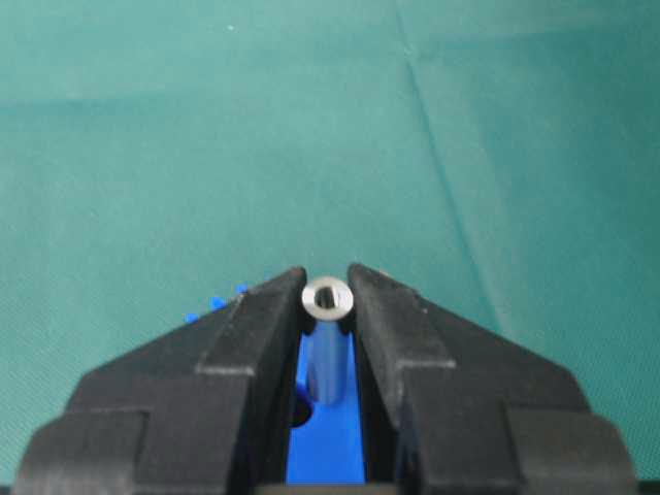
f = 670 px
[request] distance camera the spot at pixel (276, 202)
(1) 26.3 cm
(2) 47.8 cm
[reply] 1
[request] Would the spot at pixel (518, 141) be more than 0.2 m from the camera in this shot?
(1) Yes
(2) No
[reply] 1
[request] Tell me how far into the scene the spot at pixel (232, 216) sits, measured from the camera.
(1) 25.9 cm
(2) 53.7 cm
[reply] 1
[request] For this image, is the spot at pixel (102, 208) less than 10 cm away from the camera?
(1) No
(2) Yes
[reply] 1
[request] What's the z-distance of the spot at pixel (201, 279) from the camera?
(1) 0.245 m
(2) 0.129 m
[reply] 1
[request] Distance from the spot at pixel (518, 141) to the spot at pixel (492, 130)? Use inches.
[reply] 0.5 in
